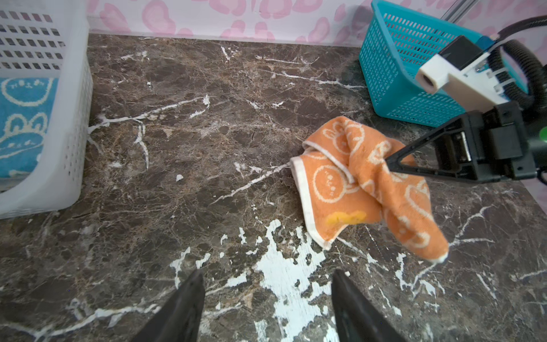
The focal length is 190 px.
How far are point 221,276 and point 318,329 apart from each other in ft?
0.44

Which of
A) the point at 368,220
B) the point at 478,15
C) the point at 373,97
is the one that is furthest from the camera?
the point at 478,15

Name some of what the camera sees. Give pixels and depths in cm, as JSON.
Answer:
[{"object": "orange towel", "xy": [355, 189], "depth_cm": 25.7}]

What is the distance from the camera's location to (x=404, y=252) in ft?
0.99

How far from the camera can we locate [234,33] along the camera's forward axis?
1.455ft

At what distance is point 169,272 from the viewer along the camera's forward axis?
0.22m

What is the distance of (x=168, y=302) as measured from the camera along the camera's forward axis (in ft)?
0.24

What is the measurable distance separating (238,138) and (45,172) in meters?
0.22

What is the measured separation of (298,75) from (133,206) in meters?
0.38

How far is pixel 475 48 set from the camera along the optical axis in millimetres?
199

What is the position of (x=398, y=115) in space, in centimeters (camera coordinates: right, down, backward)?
(28.5, -11.0, -41.1)

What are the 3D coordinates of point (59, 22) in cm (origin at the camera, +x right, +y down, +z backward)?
(-25.8, -17.4, -24.0)

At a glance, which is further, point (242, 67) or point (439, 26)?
point (439, 26)

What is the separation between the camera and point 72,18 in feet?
0.69

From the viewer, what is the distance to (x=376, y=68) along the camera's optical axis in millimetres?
413

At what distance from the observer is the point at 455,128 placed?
193 millimetres

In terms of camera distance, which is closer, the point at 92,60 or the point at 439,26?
the point at 92,60

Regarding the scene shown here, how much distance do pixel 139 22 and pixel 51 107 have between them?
0.845ft
